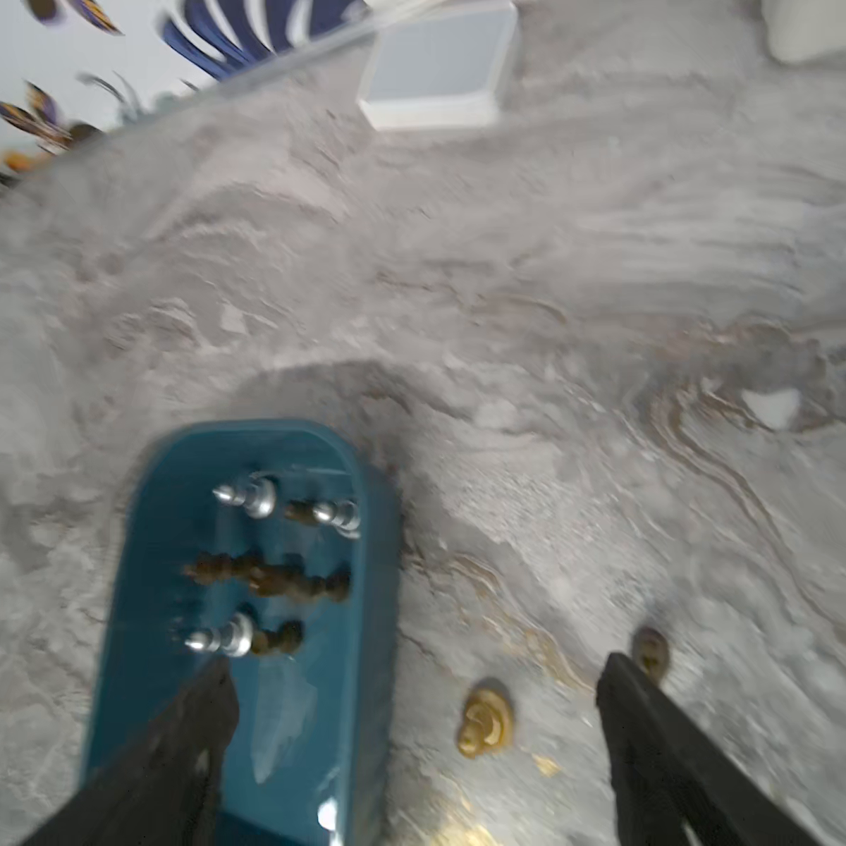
Does the dark teal storage box at x=302, y=756 lie on the left-hand or right-hand side of the gripper?
left

Could you tell me the side and height adjustment to line the gripper up with the small white box at x=438, y=72? Use cm.
right: 1.0, up: 13.9

Gripper vs the dark teal storage box at x=302, y=756 in the camera picture: move up or move down to point straight at it?
down

Robot, how far forward along the gripper's axis is the dark teal storage box at x=302, y=756 from your fingertips? Use cm.
9.6

